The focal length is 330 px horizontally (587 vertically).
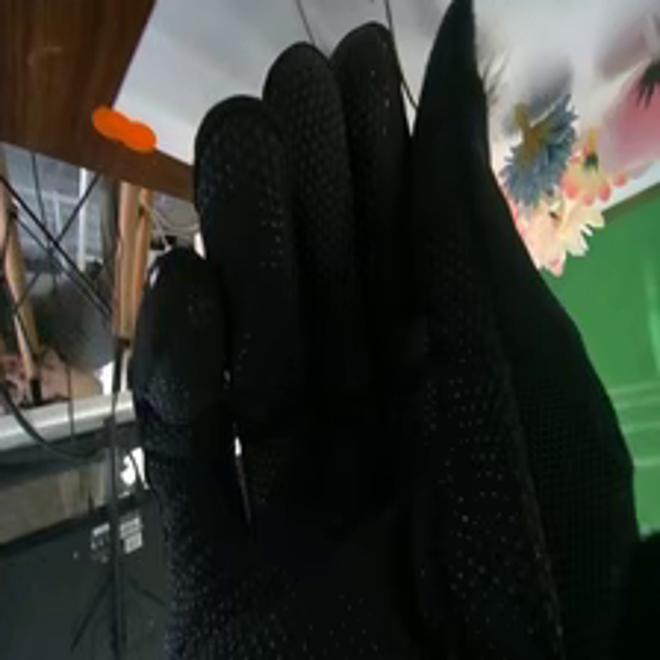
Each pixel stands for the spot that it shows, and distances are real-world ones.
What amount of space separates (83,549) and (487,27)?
63.6 cm

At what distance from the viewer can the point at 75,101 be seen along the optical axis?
0.375ft

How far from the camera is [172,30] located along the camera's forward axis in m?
0.10

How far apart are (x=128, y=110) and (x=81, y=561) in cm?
54.6

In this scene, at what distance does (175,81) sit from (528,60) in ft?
0.47

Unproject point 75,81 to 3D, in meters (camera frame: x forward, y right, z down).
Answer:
(0.109, -0.085, -0.046)

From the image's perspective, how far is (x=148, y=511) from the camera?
21.93 inches

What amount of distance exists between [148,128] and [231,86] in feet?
0.12

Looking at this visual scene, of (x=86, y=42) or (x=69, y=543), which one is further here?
(x=69, y=543)

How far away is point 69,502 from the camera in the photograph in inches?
20.16

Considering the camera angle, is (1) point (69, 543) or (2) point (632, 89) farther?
(1) point (69, 543)

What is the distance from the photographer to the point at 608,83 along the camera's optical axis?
167 mm

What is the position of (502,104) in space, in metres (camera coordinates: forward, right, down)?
(0.163, 0.083, -0.062)

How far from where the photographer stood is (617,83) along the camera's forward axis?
0.17m

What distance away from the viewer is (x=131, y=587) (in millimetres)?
519

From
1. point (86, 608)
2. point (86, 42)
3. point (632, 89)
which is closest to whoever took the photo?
point (86, 42)

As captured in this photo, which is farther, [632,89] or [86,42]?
[632,89]

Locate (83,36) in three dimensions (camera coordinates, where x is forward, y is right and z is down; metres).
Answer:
(0.100, -0.076, -0.050)

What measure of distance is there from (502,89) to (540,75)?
16mm

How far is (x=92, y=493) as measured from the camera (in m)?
0.53

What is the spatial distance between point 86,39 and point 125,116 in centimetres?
2.2

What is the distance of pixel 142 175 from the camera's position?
0.474ft

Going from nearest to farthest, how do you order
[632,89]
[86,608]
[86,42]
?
1. [86,42]
2. [632,89]
3. [86,608]
